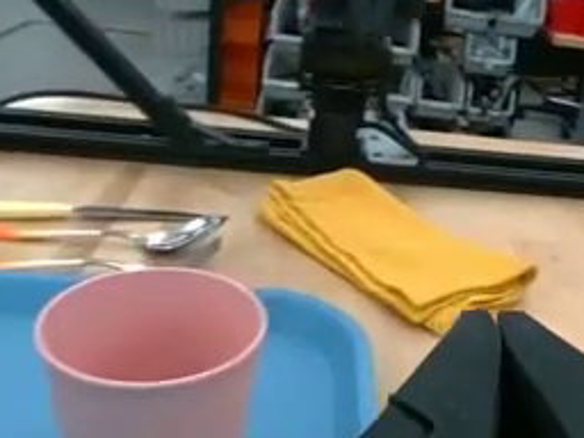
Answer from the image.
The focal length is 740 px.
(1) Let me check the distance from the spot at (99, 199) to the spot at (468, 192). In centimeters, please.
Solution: About 33.5 centimeters, straight-line.
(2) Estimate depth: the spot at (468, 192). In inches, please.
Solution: Roughly 27.9 inches.
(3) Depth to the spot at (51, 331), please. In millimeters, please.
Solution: The depth is 293 millimeters.
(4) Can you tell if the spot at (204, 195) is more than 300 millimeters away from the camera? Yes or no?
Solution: Yes
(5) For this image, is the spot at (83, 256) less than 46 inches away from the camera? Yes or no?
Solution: Yes
